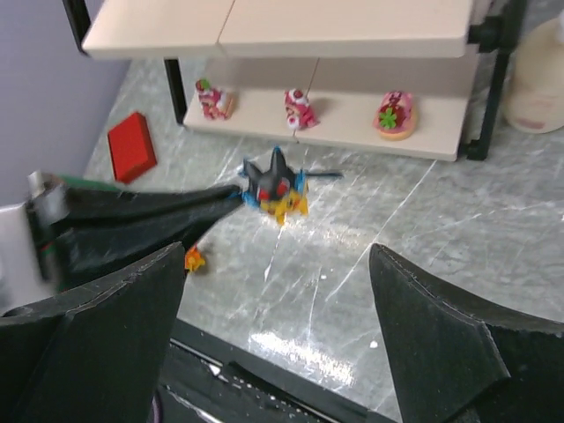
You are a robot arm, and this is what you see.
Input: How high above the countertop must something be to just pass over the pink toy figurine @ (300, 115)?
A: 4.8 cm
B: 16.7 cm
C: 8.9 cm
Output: C
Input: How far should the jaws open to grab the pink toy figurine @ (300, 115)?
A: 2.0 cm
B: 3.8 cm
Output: B
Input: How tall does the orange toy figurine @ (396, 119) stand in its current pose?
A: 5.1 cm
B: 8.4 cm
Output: B
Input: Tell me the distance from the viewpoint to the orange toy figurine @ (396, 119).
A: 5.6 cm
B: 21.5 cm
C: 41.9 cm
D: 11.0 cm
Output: C
